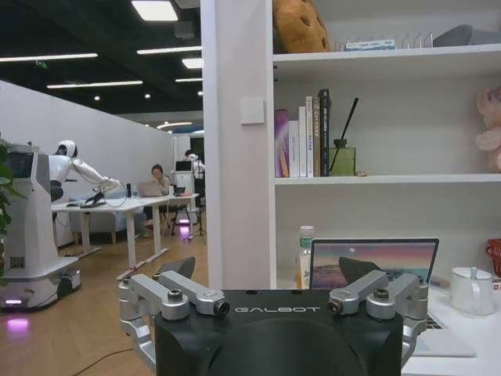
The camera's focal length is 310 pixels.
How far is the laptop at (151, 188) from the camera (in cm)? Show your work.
Real size: about 35.5 cm
Edge pixels: (137, 190), (160, 188)
Size in the image = sqrt((160 - 137)^2 + (190 - 188)^2) = 23 px
Depth = focal length * real size / size in the image = 310 * 35.5 / 23 = 478.5 cm
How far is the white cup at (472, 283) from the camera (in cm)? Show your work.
Real size: about 11.6 cm
Edge pixels: (472, 268), (472, 313)
Size in the image = 313 - 268 = 45 px
Depth = focal length * real size / size in the image = 310 * 11.6 / 45 = 79.9 cm
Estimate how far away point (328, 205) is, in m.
1.120
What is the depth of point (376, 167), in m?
1.092
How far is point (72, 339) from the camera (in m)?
2.065
